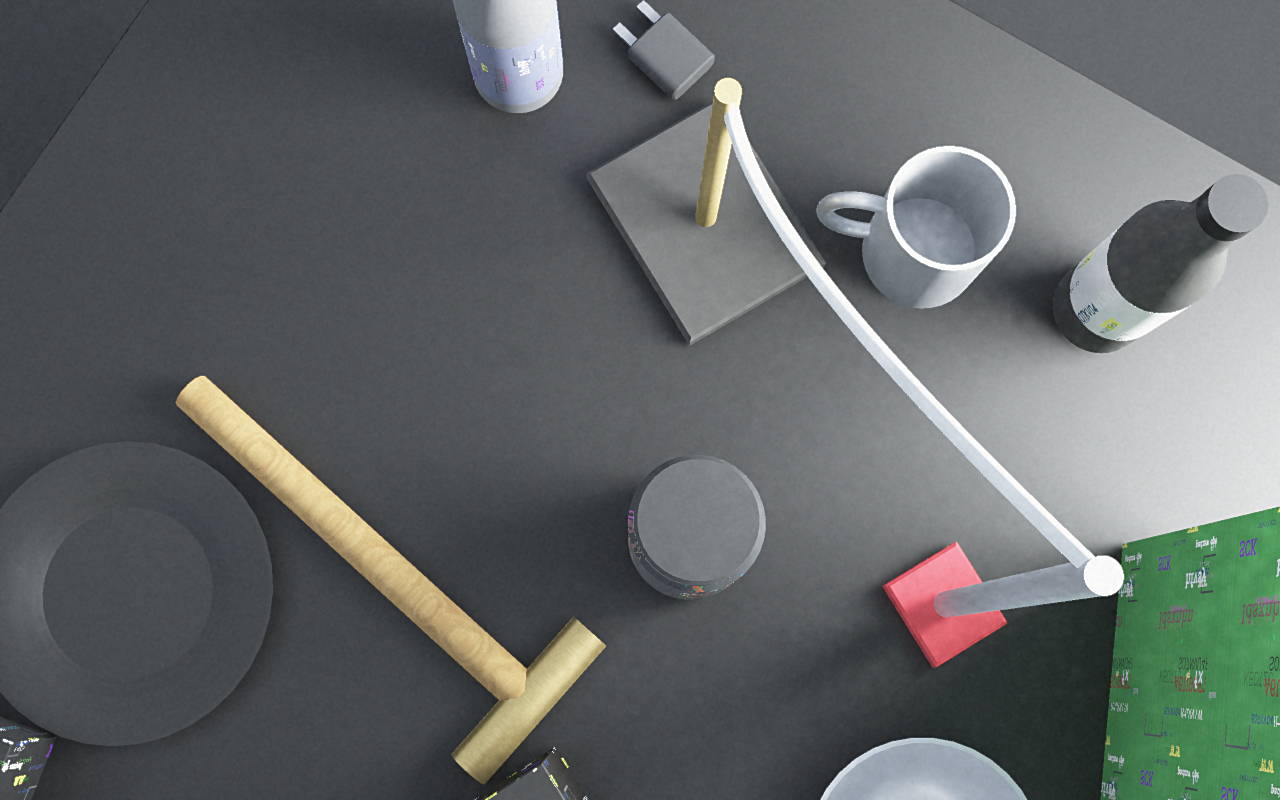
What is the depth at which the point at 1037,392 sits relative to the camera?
990 millimetres

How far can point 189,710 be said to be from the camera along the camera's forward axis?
3.079 feet

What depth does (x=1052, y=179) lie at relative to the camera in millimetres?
1014

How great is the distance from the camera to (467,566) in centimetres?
96.9

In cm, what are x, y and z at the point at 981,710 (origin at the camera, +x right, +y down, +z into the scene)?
(21.0, 19.1, 95.7)

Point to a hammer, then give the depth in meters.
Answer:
[406, 588], 0.941 meters

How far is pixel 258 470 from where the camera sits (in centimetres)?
95.5

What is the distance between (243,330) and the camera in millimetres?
993

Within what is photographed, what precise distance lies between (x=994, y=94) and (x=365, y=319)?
437 millimetres

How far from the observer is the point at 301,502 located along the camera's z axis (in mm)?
950

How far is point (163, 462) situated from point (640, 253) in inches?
12.80

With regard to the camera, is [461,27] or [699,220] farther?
[699,220]

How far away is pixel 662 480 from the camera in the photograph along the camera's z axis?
0.850 meters

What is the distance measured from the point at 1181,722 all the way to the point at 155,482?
2.027 feet

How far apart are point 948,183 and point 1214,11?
929 mm

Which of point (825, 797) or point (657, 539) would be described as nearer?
point (657, 539)

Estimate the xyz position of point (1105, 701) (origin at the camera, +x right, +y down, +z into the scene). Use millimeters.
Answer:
(287, 186, 959)

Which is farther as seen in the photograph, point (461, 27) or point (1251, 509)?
point (1251, 509)

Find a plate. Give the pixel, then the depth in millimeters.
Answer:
(128, 593), 961 millimeters
